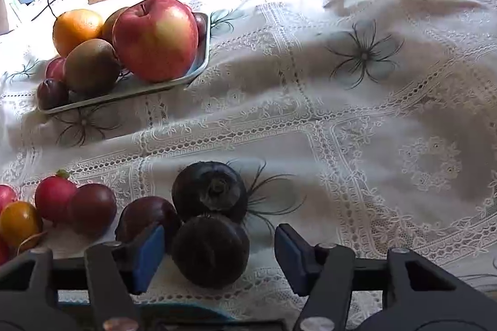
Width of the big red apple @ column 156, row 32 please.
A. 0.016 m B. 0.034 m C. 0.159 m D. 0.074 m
D

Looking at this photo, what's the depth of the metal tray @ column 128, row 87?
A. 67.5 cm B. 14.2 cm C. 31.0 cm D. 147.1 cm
C

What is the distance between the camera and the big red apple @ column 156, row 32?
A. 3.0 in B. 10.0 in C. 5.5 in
B

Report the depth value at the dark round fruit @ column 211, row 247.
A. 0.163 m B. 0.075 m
A

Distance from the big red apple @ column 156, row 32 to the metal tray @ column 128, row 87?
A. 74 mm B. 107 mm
A

